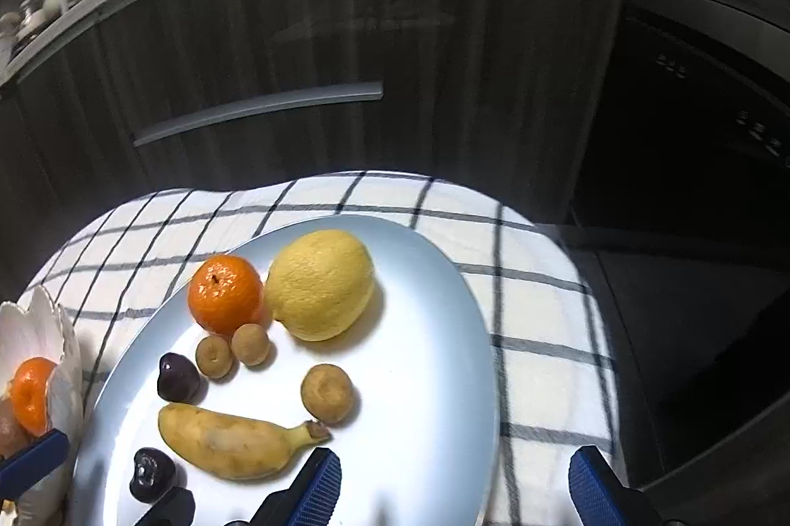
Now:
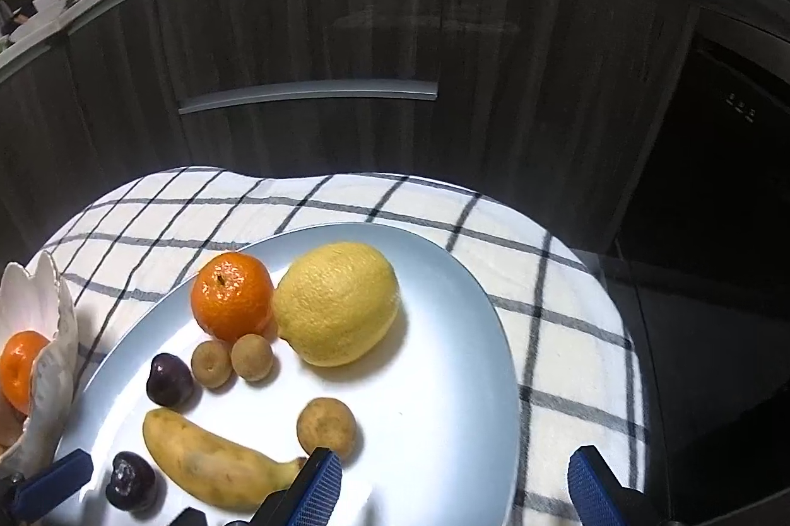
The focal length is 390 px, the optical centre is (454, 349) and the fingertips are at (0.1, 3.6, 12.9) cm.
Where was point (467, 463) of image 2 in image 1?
[453, 403]
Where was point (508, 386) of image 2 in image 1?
[482, 338]
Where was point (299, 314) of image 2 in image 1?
[291, 294]
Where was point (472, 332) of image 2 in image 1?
[443, 295]
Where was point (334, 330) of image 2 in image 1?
[323, 304]
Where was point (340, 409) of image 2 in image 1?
[337, 371]
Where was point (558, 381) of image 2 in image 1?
[525, 327]
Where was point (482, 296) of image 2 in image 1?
[448, 264]
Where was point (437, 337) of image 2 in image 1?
[413, 302]
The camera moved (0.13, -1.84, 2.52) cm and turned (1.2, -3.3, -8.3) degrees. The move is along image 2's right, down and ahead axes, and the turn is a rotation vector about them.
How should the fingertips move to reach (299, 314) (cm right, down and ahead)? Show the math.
In image 1: (291, 294)
Lens distortion: too large to triangulate
Depth by eye ~ 15.3 cm
Right of the camera ~ -6.5 cm
Down from the camera ~ -1.5 cm
Offset = (right, down, depth) - fingertips = (-6.5, -1.5, 15.3) - (0.1, 3.6, 12.9) = (-6.6, -5.1, 2.4) cm
Would the fingertips close on that exact spot? no
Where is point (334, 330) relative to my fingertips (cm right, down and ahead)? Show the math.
In image 1: (323, 304)
Lens distortion: too large to triangulate
Depth by eye ~ 15.7 cm
Right of the camera ~ -5.0 cm
Down from the camera ~ -0.8 cm
Offset = (right, down, depth) - fingertips = (-5.0, -0.8, 15.7) - (0.1, 3.6, 12.9) = (-5.1, -4.4, 2.8) cm
Would the fingertips close on that exact spot? no
